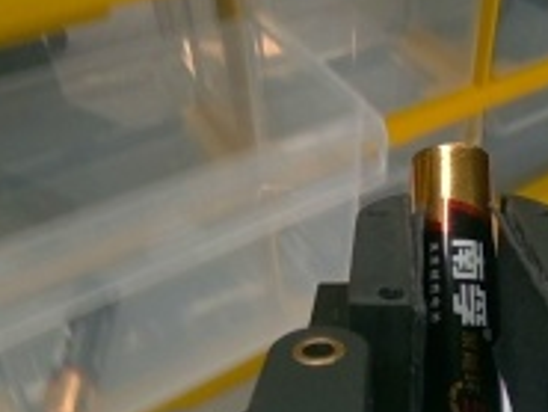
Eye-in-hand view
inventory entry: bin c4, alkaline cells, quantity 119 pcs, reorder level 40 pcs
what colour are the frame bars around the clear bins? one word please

yellow

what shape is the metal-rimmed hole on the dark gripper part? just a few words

round, like a ring

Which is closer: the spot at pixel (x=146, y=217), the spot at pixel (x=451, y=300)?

The spot at pixel (x=451, y=300).

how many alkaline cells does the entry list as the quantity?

the entry lists 119 pcs.

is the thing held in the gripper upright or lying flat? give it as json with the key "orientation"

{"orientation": "upright"}

